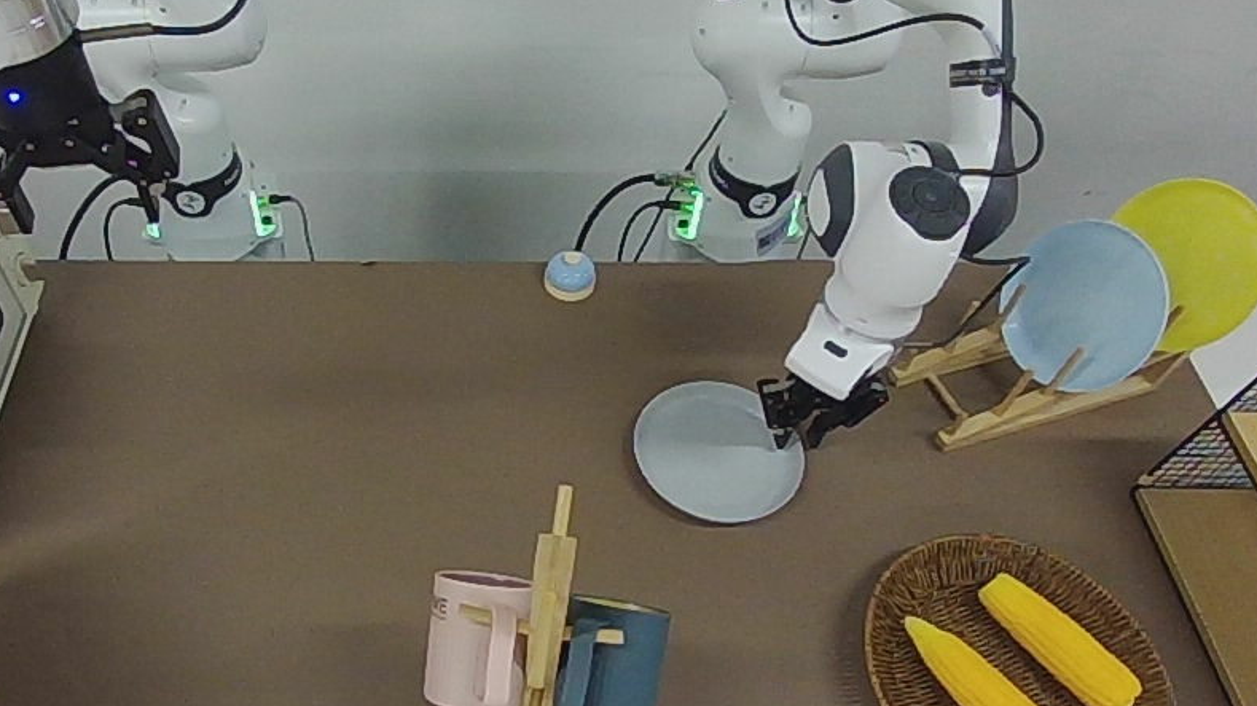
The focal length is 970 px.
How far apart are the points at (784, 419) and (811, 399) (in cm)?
5.4
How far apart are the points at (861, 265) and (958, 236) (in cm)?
7.8
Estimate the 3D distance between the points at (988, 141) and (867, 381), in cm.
23.8
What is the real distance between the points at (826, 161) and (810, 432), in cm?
32.0
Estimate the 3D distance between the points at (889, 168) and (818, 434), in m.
0.33
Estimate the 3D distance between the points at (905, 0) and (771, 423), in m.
0.42
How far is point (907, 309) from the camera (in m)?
0.85
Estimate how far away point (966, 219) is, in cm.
79.6
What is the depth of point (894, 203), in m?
0.80
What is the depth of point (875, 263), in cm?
82.7
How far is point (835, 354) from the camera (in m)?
0.89
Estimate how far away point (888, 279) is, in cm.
82.8
